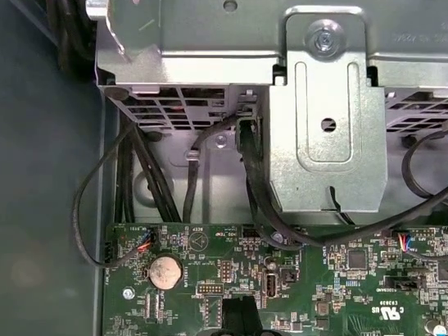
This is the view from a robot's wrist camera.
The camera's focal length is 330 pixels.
For the coin battery at (165, 270) and the metal drive cage at (322, 100), which is farther from the camera?
Answer: The coin battery
Can you tell if pixel (293, 280) is more than 0.4 m away from the camera? True or false?
Answer: False
Range to pixel (403, 117)? (Unit: meters)
Answer: 0.187 m
